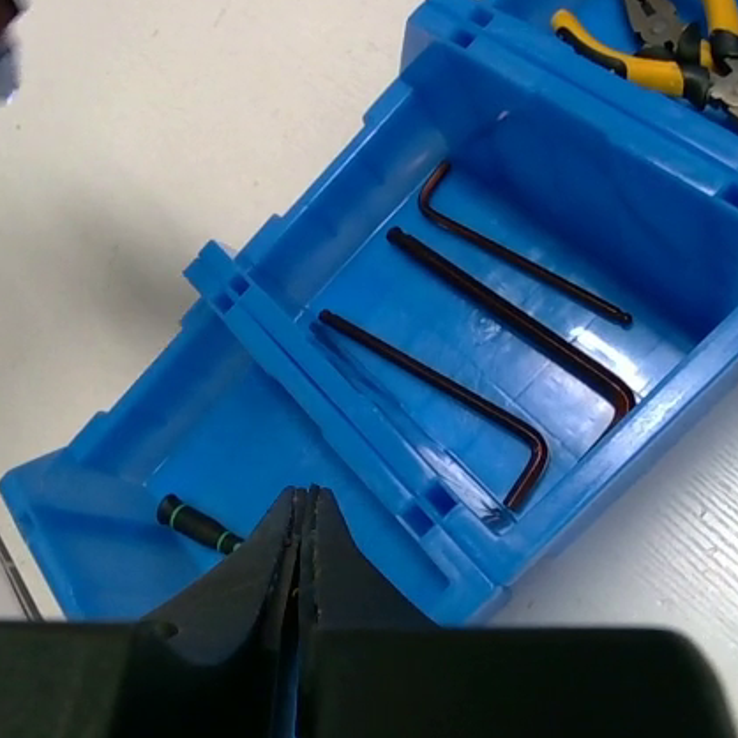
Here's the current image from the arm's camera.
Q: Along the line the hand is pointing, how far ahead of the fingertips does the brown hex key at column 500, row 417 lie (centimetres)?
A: ~14.2 centimetres
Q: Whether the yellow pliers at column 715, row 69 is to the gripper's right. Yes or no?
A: yes
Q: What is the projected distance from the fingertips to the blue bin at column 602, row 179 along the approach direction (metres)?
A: ~0.176 metres
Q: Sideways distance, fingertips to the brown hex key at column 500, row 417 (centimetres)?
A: 8.7 centimetres to the right
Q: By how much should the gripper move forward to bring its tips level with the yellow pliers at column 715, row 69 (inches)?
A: ~10.5 inches
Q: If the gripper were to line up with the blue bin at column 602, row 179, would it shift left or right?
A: right
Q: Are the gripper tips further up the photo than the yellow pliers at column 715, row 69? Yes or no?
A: no
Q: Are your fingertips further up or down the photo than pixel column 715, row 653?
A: up
